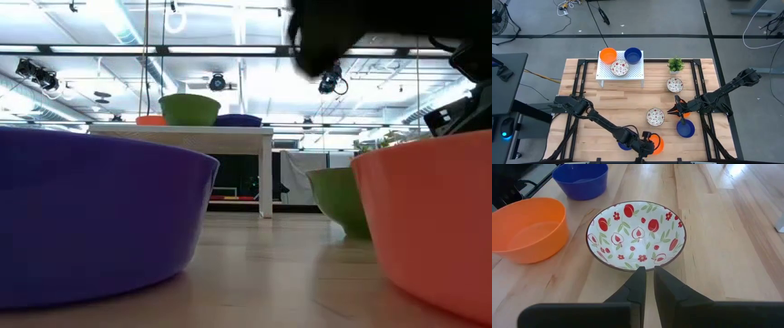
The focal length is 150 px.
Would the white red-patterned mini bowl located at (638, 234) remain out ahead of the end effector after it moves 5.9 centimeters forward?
Yes.
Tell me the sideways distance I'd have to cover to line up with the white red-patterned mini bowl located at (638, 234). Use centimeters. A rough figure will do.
1 to the left
